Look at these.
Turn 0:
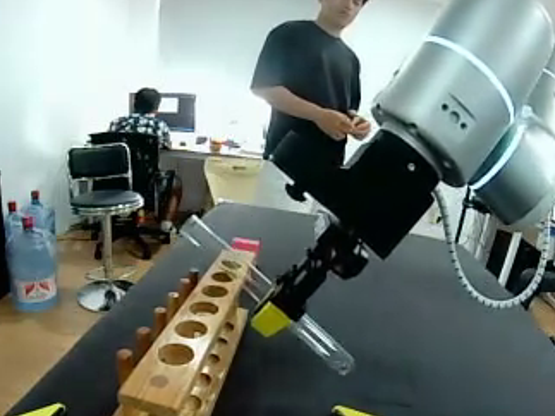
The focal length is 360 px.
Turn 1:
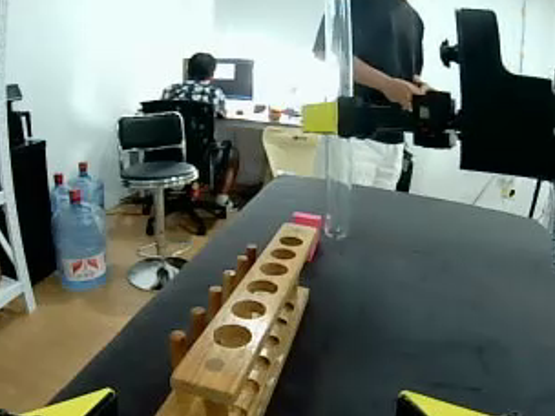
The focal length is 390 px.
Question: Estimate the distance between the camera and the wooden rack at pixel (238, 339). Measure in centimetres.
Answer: 22.0 cm

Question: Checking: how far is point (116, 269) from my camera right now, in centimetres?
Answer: 192.4 cm

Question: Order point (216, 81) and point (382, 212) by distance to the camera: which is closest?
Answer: Point (382, 212)

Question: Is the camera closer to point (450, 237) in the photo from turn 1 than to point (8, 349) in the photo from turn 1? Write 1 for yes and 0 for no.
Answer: 1

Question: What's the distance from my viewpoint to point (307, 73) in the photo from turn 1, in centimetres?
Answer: 294.9 cm

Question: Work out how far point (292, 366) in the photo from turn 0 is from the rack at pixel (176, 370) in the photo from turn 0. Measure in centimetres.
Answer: 18.0 cm

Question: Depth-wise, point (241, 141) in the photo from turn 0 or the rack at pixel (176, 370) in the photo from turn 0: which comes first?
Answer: The rack at pixel (176, 370) in the photo from turn 0

